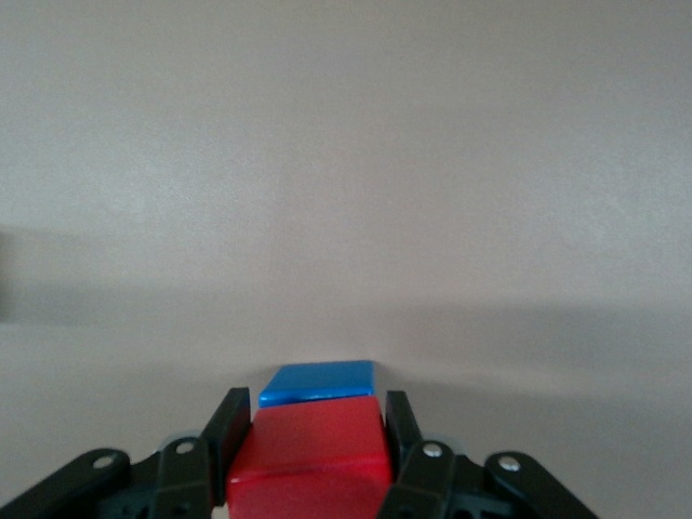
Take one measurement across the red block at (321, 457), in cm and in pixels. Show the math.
True size ~ 4.7 cm
Edge pixels: (236, 457), (388, 457)
Size in pixels = 388 - 236 = 152 px
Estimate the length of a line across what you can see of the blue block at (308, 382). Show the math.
True size ~ 5.1 cm
Edge pixels: (265, 387), (373, 375)
Size in pixels = sqrt((373 - 265)**2 + (387 - 375)**2) = 109 px
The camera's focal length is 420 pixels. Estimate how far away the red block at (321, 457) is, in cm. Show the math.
Distance = focal length * true size / size in pixels = 420 * 4.7 / 152 = 13.0 cm
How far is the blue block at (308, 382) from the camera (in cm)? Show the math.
Distance = focal length * true size / size in pixels = 420 * 5.1 / 109 = 19.7 cm
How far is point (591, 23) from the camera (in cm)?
21.5
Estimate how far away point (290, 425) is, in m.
0.145
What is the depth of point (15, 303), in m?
0.235
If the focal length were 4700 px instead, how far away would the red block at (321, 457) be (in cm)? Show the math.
Distance = focal length * true size / size in pixels = 4700 * 4.7 / 152 = 145.3 cm
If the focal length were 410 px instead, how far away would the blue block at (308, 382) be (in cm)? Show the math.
Distance = focal length * true size / size in pixels = 410 * 5.1 / 109 = 19.2 cm
